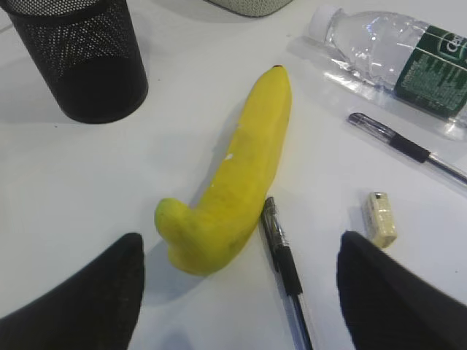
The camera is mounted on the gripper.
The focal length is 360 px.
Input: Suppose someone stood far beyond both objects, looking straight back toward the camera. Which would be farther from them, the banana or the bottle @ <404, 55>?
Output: the banana
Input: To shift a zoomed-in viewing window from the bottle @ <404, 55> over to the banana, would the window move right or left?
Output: left
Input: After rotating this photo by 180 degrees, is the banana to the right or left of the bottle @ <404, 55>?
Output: right
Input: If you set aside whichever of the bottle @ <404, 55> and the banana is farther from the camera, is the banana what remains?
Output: yes
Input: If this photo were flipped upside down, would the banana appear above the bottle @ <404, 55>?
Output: yes
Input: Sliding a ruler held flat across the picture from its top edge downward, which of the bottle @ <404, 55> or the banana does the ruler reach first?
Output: the bottle
